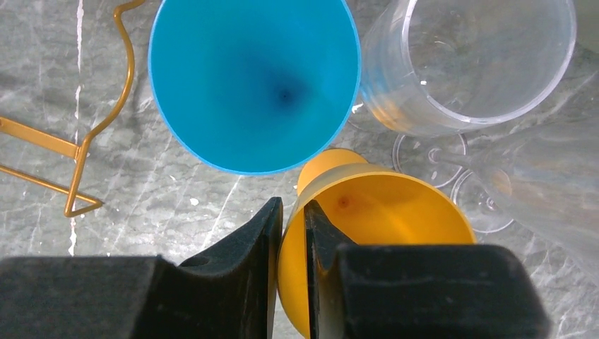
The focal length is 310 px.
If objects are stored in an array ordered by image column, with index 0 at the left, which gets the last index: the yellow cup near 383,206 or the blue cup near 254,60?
The yellow cup.
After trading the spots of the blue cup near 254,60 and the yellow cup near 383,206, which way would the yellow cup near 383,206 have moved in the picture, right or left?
Left.
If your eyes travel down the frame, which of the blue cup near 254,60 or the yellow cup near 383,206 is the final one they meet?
The yellow cup.
